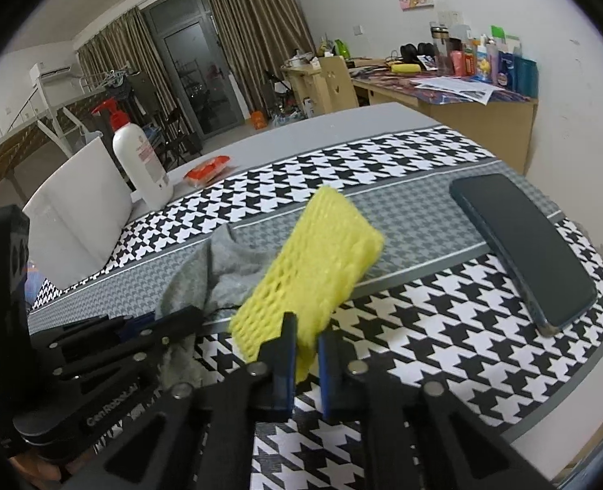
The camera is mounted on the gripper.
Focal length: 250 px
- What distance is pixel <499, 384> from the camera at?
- 3.5 in
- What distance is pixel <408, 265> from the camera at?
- 6.5 in
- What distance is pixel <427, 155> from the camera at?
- 10.4 in
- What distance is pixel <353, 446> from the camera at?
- 3.7 in
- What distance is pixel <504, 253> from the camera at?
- 5.2 in
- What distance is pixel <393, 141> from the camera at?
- 12.0 in
